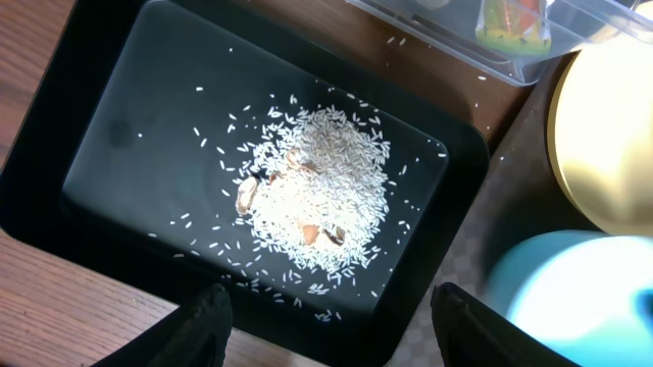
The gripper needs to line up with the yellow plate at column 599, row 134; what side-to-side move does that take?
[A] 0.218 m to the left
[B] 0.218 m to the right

B

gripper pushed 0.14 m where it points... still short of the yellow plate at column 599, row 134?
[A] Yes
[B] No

A

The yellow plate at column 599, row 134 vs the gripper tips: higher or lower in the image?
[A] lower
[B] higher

B

